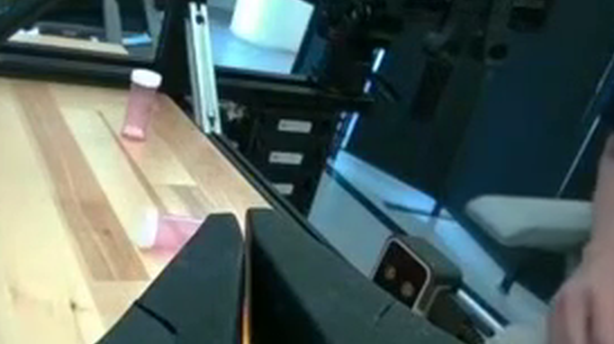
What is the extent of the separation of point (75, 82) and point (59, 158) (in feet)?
0.676

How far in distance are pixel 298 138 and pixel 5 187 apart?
0.473 meters

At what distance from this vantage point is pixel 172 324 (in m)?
0.069

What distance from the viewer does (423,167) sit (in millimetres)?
3155

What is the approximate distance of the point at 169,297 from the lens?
0.075 meters

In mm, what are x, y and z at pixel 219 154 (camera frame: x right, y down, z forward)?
(-85, -17, 689)

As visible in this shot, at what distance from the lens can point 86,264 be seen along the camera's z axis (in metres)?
0.447

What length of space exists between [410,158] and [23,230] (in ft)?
9.240

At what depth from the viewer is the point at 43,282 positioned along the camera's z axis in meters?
0.414

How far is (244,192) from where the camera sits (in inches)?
24.72

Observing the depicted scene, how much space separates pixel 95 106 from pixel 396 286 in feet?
1.213

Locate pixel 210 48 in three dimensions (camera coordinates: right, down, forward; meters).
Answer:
(-0.107, -0.135, 0.783)

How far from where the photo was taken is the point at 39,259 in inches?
17.10

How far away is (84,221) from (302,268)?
17.31 inches

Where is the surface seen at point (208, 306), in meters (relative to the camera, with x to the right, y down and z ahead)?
(-0.010, 0.014, 0.074)

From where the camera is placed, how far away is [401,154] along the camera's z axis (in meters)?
3.251

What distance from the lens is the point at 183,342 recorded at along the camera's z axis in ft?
0.217
